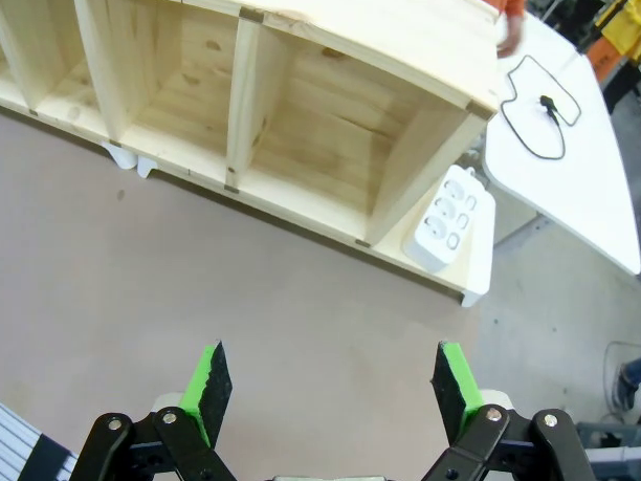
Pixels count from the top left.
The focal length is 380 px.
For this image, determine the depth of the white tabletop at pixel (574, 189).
818 mm
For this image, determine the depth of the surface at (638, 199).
2540 mm
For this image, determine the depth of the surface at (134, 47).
394 mm
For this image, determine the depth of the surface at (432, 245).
498 mm
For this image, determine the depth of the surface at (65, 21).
423 mm
